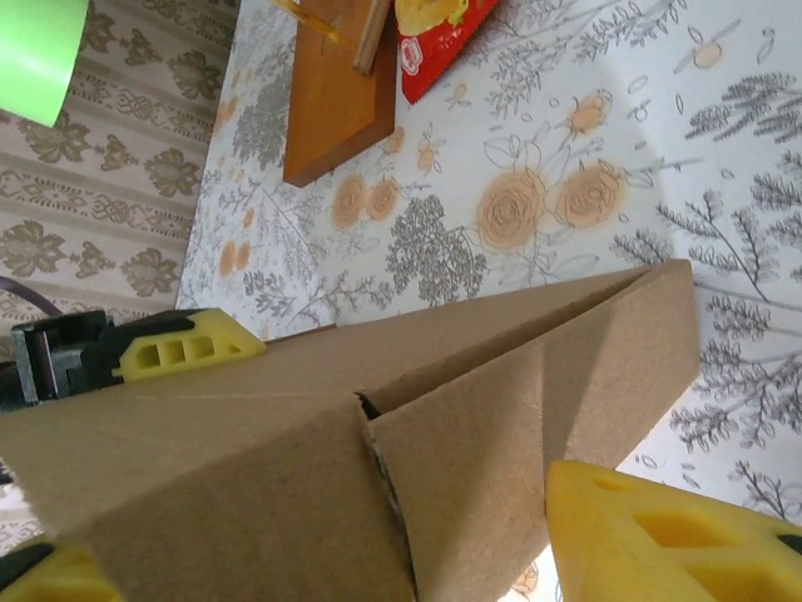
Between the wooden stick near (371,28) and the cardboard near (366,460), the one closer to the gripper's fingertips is the cardboard.
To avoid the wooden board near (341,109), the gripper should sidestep right.
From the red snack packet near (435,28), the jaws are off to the left as seen in the photo.
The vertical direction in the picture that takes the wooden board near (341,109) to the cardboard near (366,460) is down.
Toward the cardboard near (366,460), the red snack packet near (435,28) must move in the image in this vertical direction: down.
